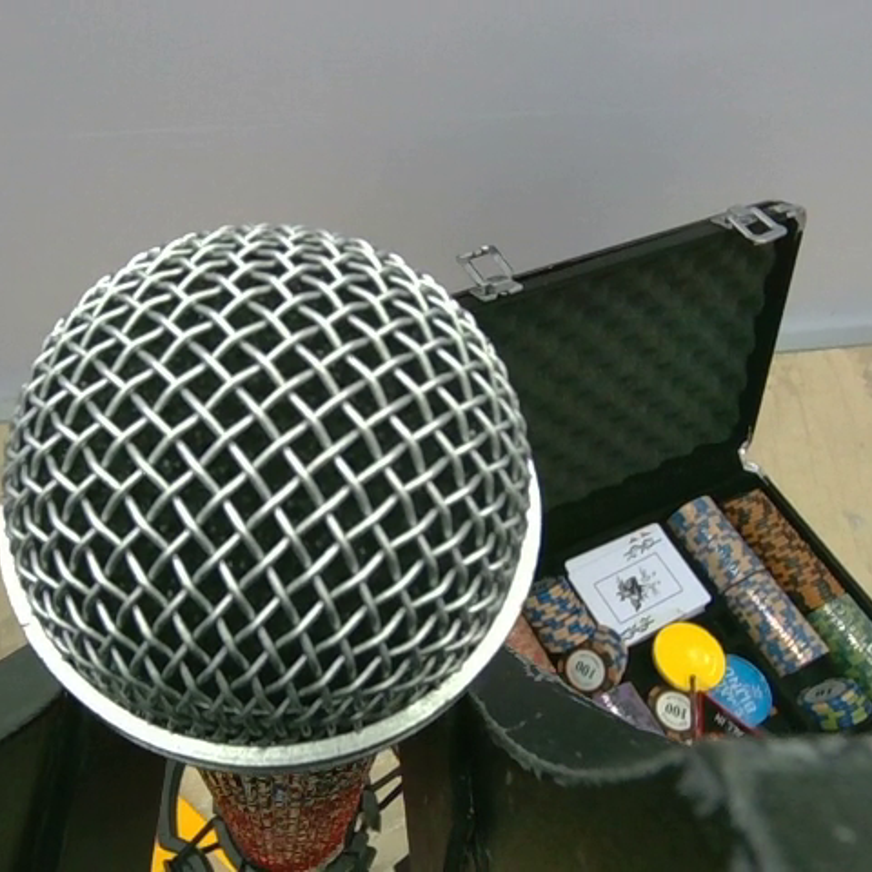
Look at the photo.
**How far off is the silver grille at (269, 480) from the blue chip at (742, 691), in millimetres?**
Around 589 millimeters

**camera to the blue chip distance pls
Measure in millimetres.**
Around 545 millimeters

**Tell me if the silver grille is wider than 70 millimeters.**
No

